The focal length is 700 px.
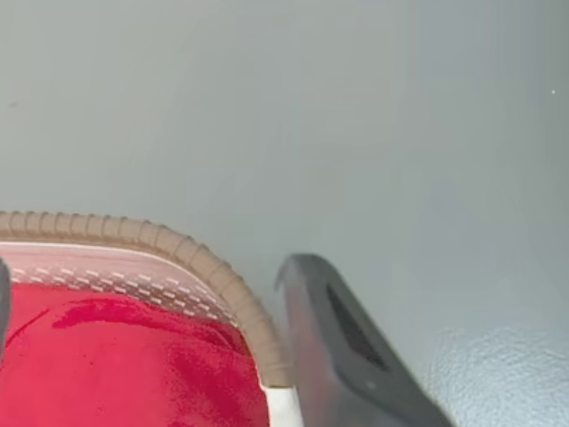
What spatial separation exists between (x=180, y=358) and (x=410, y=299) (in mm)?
124

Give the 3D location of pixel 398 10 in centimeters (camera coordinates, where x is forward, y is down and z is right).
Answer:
(37.7, -10.3, 5.6)

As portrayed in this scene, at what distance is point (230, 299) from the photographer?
21.5 centimetres

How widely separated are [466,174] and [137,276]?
0.567 ft

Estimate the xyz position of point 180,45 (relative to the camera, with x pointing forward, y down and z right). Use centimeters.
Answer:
(39.7, -9.6, -6.0)

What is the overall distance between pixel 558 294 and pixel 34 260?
0.735 ft

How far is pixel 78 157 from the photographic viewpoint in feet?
1.287

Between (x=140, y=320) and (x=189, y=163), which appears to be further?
(x=189, y=163)

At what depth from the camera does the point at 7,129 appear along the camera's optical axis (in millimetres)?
408

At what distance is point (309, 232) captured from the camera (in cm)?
35.6

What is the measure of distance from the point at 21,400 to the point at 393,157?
20.9 centimetres

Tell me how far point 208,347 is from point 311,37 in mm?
189

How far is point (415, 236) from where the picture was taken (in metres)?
0.347

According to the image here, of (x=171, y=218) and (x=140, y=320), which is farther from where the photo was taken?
(x=171, y=218)

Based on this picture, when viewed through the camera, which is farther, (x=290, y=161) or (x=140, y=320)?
(x=290, y=161)

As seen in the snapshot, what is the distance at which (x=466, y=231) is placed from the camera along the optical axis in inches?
13.53

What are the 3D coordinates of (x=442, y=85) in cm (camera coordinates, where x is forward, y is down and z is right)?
(36.3, -6.2, 7.4)

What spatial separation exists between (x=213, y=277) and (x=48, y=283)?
0.313 ft

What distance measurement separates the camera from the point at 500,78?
1.176 feet

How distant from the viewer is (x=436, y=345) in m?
0.333

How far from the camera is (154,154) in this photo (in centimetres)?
38.3
